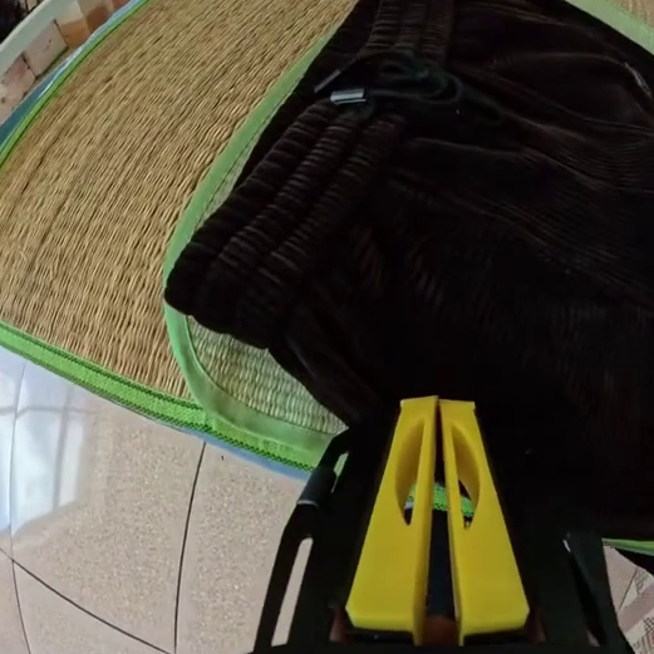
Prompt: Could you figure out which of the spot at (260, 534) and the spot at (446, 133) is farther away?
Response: The spot at (260, 534).

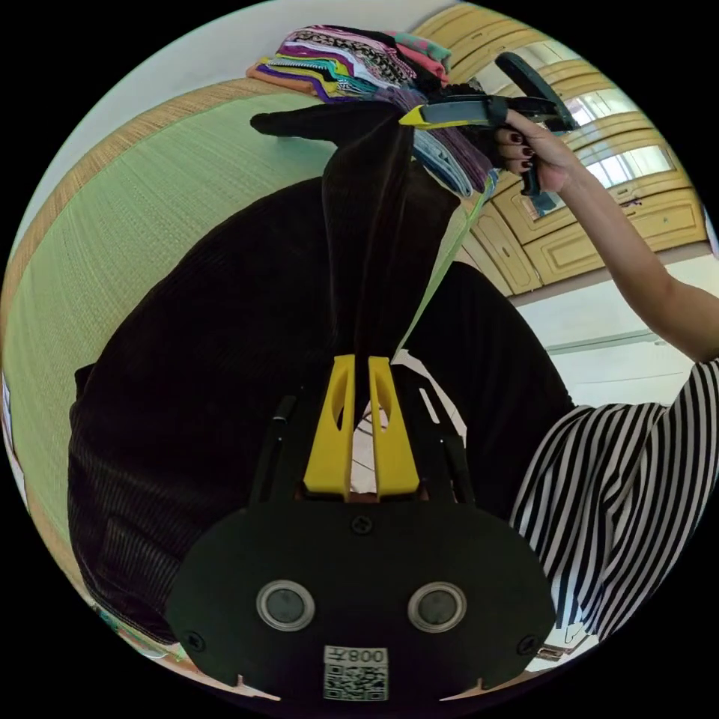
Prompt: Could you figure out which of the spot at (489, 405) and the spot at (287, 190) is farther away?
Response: The spot at (489, 405).

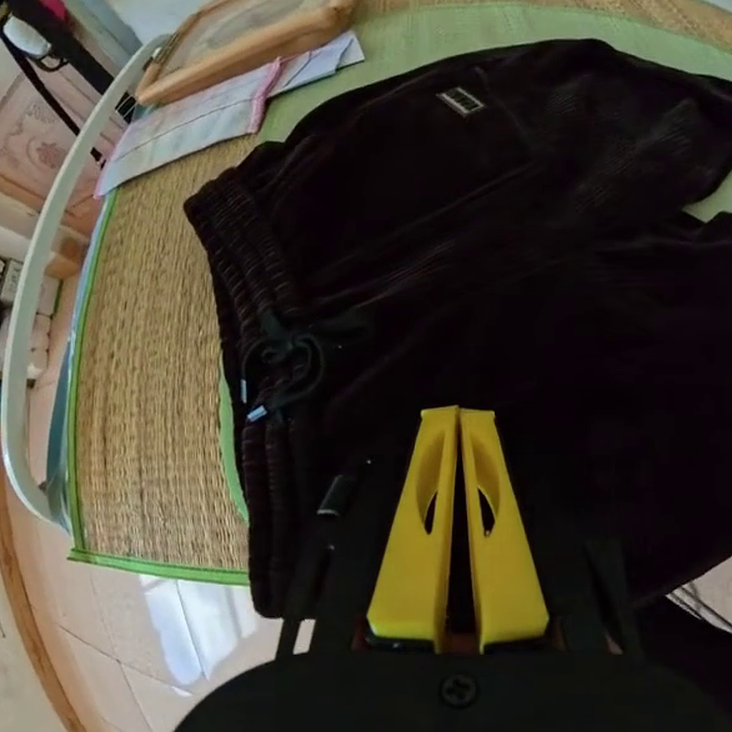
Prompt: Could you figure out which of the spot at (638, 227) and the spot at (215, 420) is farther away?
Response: The spot at (215, 420).

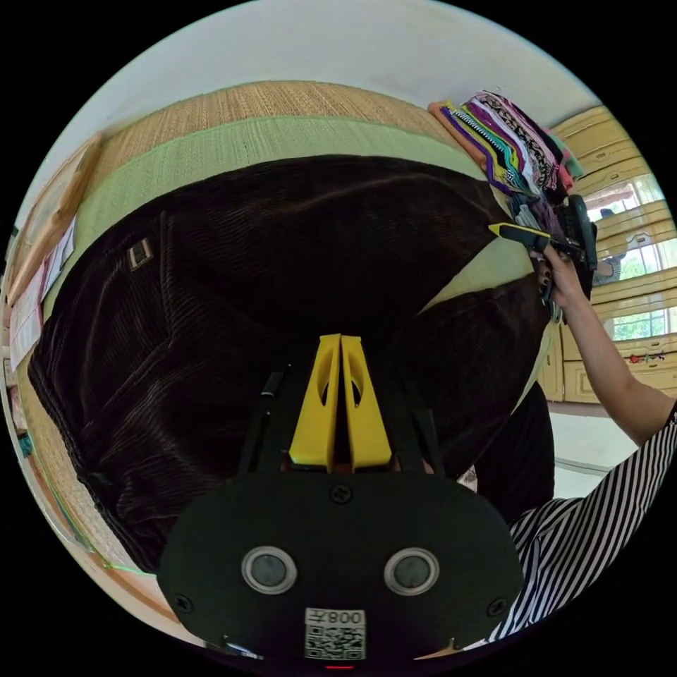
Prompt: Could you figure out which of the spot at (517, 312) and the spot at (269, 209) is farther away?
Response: The spot at (517, 312).

